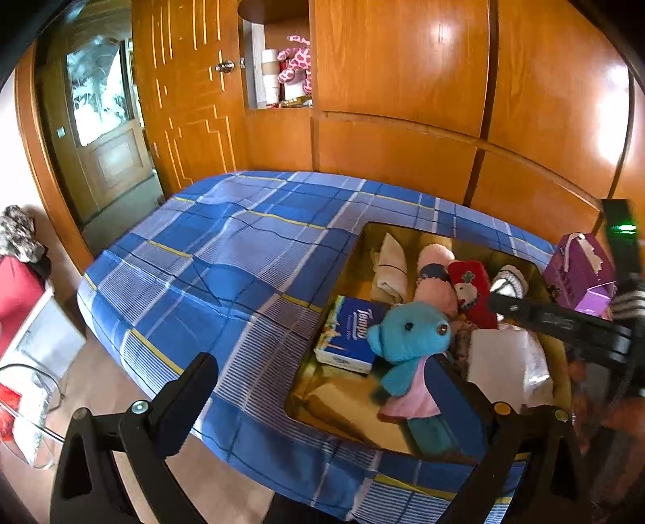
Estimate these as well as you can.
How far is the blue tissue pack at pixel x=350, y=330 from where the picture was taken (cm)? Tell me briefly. Roughly 22.7 centimeters.
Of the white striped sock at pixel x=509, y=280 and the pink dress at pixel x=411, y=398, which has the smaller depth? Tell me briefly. the pink dress
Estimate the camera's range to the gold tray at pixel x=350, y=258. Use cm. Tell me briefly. Its depth is about 28.7 centimeters.
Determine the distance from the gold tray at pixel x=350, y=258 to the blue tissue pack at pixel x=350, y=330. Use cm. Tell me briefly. Looks like 9.4 centimeters.
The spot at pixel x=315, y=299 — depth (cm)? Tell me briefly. That's 30.5 centimeters.
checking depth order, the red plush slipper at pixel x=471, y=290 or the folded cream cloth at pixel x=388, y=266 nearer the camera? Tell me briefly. Going with the red plush slipper.
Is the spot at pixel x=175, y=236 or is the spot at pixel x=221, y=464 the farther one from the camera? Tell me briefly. the spot at pixel x=221, y=464
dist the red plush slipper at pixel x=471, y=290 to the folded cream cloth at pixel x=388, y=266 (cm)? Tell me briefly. I get 10.3 centimeters.
